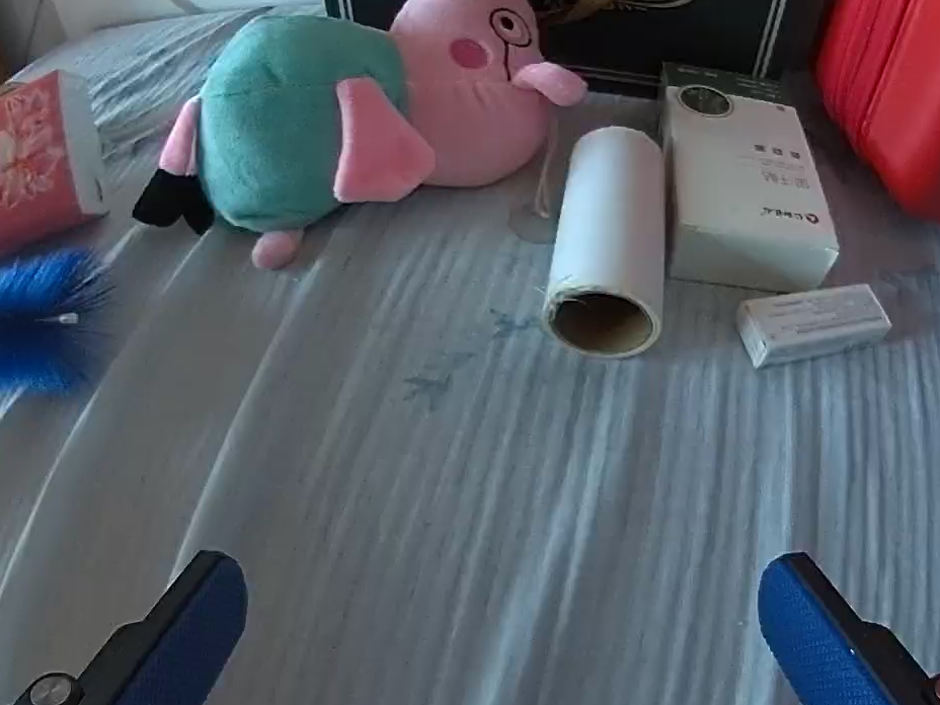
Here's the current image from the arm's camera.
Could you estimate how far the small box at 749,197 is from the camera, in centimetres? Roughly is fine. 26 cm
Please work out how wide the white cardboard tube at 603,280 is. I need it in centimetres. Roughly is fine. 4 cm
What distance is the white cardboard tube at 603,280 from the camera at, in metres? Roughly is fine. 0.23 m
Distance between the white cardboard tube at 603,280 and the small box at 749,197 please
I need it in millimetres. 92 mm
